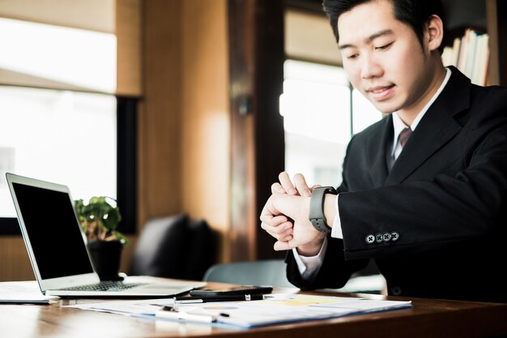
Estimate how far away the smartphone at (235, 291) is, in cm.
134.7
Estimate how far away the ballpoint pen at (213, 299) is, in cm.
112.3
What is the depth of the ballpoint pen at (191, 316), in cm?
88.2
